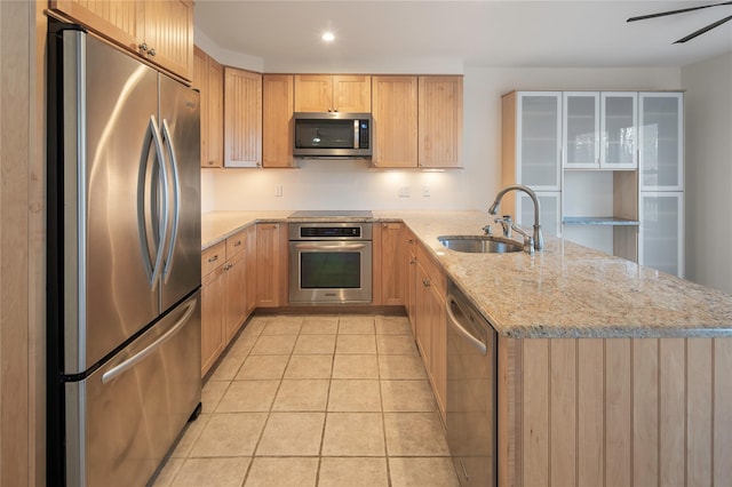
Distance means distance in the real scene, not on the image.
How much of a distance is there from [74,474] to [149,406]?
0.42 metres

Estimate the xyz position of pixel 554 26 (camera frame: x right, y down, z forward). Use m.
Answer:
(1.50, -1.72, 3.53)

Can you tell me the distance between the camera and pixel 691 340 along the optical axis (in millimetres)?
1034

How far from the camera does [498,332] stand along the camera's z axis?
111cm

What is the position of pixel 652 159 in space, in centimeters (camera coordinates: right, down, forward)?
(285, -84, 442)

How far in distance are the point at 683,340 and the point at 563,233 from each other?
3.90 meters

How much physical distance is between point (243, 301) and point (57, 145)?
2.54 metres

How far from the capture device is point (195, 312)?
7.22ft

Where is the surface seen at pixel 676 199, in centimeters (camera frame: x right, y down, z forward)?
(311, -44, 445)

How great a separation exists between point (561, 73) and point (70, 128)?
4.75 metres

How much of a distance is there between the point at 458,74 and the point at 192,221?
3271mm

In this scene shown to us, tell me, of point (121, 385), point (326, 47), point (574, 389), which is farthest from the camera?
point (326, 47)

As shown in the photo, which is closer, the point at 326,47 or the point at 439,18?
the point at 439,18

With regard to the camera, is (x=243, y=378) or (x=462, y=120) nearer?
(x=243, y=378)

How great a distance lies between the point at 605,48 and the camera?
4086 millimetres

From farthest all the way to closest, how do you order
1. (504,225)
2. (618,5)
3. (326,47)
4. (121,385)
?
(326,47), (618,5), (504,225), (121,385)

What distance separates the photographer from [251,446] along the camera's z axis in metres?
2.08

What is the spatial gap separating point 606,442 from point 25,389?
1509 millimetres

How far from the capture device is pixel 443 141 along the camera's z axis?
4430 millimetres

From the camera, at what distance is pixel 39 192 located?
1.21 metres

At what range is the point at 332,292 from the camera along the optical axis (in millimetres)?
4164

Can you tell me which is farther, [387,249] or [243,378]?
[387,249]

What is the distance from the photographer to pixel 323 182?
474 centimetres
